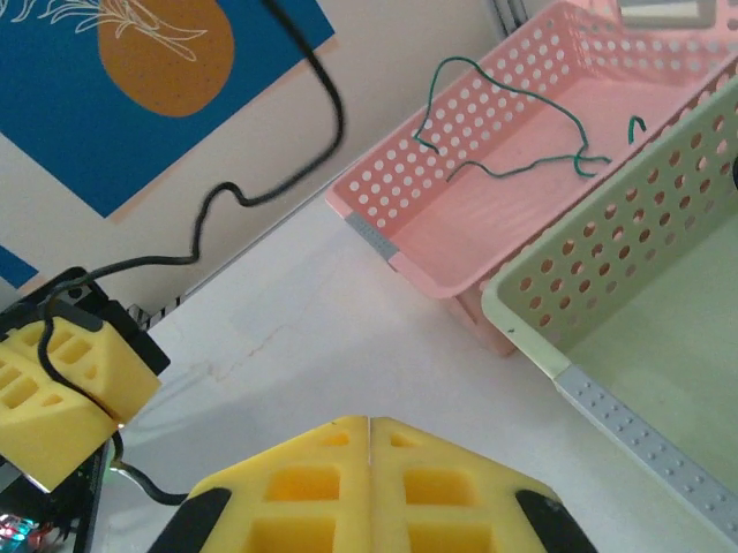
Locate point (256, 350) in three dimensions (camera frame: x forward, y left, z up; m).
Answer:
(0.450, 0.109, -0.074)

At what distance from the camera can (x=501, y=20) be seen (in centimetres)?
66.4

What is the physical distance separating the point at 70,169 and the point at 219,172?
0.611 feet

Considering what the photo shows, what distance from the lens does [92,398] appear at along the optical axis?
0.476ft

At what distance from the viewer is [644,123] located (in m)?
0.353

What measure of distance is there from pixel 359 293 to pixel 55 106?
451 millimetres

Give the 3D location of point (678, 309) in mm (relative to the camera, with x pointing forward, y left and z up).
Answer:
(251, -175, -18)

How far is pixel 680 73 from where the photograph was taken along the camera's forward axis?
0.356 metres

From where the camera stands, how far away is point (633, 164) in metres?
0.231

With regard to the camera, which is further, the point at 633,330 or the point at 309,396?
the point at 309,396

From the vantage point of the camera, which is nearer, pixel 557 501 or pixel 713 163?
pixel 557 501

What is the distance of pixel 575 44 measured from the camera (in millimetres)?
426

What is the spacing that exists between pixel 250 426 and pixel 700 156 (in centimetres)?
36.5

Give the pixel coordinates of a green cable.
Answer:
(518, 171)

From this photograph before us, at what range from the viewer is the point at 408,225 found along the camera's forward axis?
0.442 m

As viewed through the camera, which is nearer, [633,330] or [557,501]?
[557,501]

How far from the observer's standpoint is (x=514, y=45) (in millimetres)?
412

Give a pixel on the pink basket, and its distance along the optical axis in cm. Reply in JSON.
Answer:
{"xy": [381, 242], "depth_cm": 30.5}

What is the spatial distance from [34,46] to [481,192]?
1.735ft
